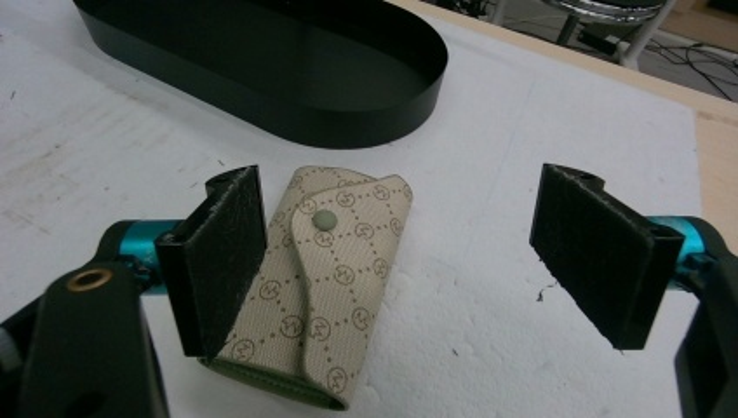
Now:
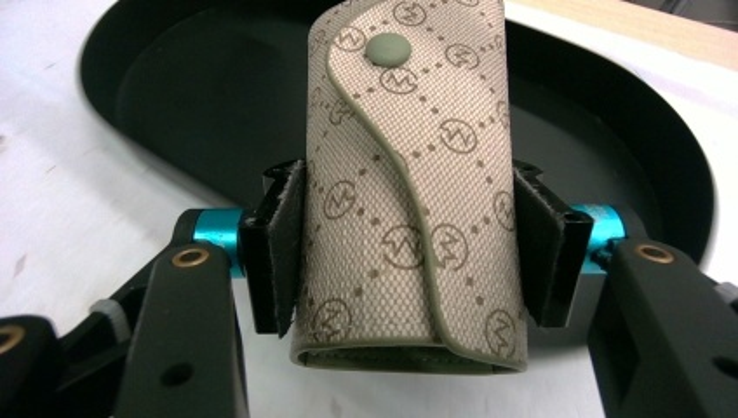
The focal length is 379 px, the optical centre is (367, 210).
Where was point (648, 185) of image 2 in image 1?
[431, 79]
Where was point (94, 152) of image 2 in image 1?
[73, 46]
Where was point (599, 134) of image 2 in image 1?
[410, 58]
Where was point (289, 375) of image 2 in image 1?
[193, 146]
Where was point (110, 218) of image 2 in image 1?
[82, 77]
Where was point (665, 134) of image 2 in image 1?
[436, 48]
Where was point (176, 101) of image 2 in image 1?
[135, 26]
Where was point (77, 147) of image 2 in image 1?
[60, 43]
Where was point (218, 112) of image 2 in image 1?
[165, 33]
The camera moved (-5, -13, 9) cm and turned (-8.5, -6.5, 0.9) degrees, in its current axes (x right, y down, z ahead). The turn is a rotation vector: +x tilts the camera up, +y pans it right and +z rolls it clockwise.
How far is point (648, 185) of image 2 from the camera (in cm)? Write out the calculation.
In image 1: (431, 79)
Lens distortion: small
Without the rotation = (431, 79) rotated by (8.5, 6.5, -0.9) degrees = (480, 6)
Disparity in y = 6 - 185 = -179 px
Pixels from centre = 6 - 210 = -204 px
Depth = (focal length × move down - pixels from centre × move ahead) / disparity = (379 × (-13) - (-204) × 9) / (-179) = (-4927 - (-1836)) / (-179) = -3091 / (-179) = 17.3 cm
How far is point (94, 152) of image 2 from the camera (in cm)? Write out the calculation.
In image 1: (73, 46)
Lens distortion: small
Without the rotation = (73, 46) rotated by (8.5, 6.5, -0.9) degrees = (115, -5)
Disparity in y = -5 - 152 = -157 px
Pixels from centre = -5 - 210 = -215 px
Depth = (focal length × move down - pixels from centre × move ahead) / disparity = (379 × (-13) - (-215) × 9) / (-157) = (-4927 - (-1935)) / (-157) = -2992 / (-157) = 19.1 cm
